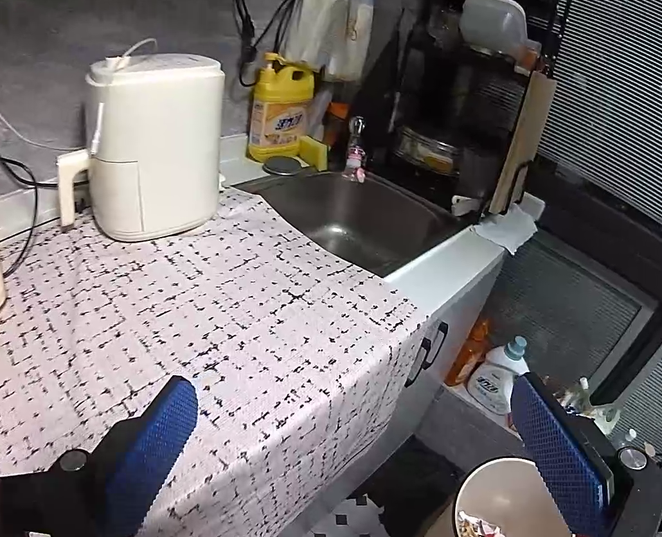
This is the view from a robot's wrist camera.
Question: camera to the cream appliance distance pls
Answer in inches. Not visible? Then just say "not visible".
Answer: Its depth is about 18.5 inches.

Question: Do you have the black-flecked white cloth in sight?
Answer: Yes.

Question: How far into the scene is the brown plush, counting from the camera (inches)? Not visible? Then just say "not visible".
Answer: not visible

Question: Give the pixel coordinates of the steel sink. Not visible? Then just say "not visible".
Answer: (366, 223)

